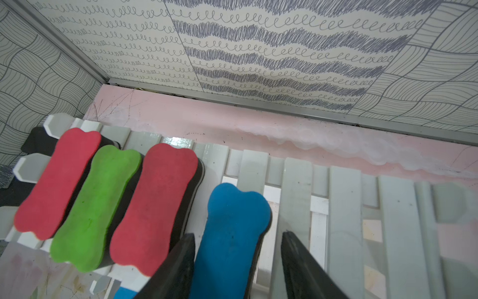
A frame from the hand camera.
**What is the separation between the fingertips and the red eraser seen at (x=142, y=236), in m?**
0.056

